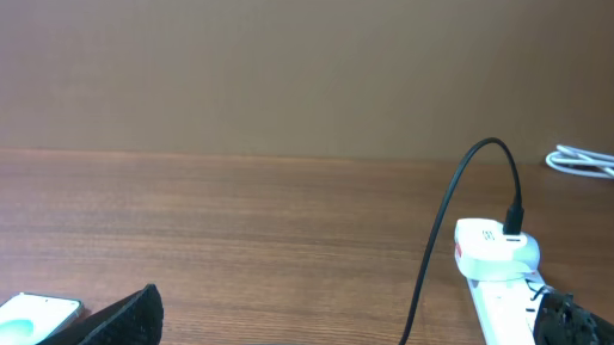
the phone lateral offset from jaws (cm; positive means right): -26.3
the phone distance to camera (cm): 31.9
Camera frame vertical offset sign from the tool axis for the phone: down
